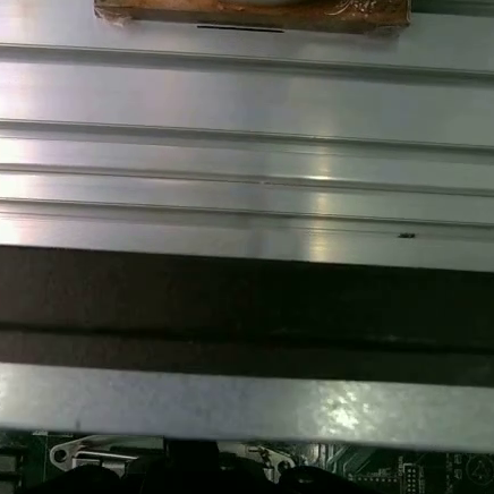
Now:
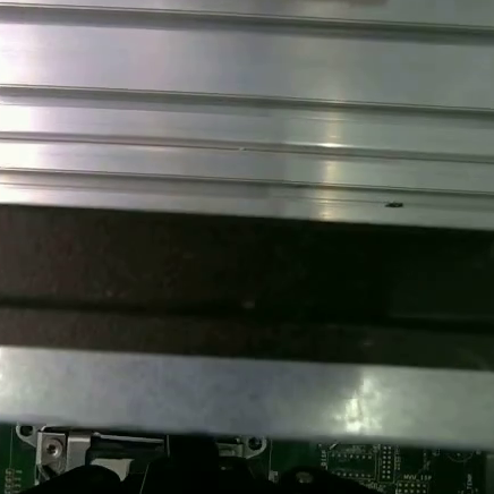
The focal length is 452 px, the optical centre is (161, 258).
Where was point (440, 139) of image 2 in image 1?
[447, 174]
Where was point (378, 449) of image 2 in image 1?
[403, 472]
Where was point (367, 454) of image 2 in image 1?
[393, 478]
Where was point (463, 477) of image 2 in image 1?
out of view
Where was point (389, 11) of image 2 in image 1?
[397, 57]
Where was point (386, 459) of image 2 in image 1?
[411, 482]
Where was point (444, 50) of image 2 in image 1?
[449, 92]
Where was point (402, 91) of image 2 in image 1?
[411, 129]
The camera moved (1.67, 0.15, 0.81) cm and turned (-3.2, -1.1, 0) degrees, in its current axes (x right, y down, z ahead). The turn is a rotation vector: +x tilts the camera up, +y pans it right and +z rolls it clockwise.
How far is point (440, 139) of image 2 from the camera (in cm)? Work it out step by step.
In image 1: (447, 174)
Lens distortion: small
Corrected for the turn = (447, 174) rotated by (3.2, 1.1, 0) degrees = (463, 146)
Shift in x = 463 - 440 = 23 px
Pixels from centre = 463 - 161 = 302 px
Depth = (focal length * move right - pixels from centre * move ahead) / shift = (452 * 1.67 - 302 * 0.81) / 23 = (754.84 - 244.62) / 23 = 510.22 / 23 = 22.2 cm
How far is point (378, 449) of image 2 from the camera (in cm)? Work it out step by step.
In image 1: (403, 472)
Lens distortion: small
Corrected for the turn = (403, 472) rotated by (3.2, 1.1, 0) degrees = (408, 444)
Shift in x = 408 - 378 = 30 px
Pixels from centre = 408 - 161 = 247 px
Depth = (focal length * move right - pixels from centre * move ahead) / shift = (452 * 1.67 - 247 * 0.81) / 30 = (754.84 - 200.07) / 30 = 554.77 / 30 = 18.5 cm
